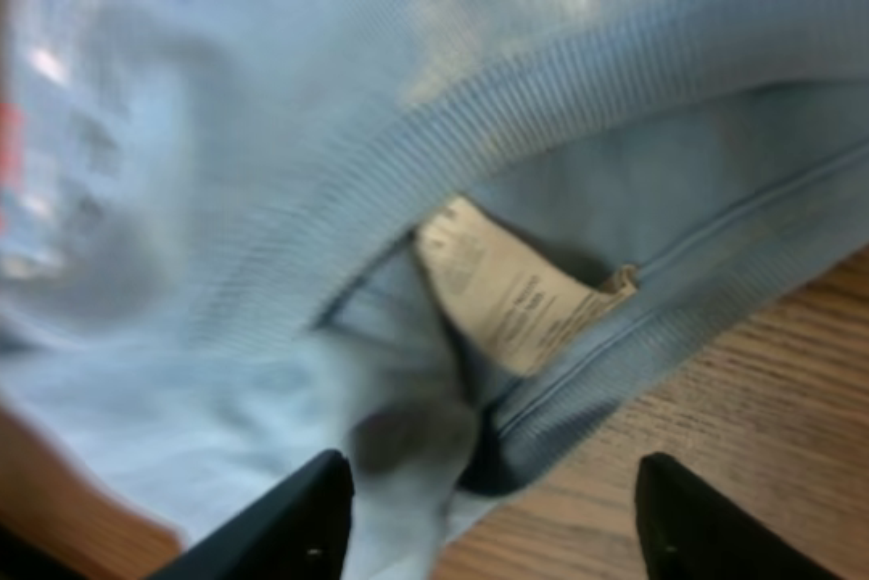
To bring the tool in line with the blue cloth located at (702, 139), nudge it right.
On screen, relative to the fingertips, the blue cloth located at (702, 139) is higher.
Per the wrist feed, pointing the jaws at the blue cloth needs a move up.
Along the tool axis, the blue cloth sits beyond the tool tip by 0.033 m.
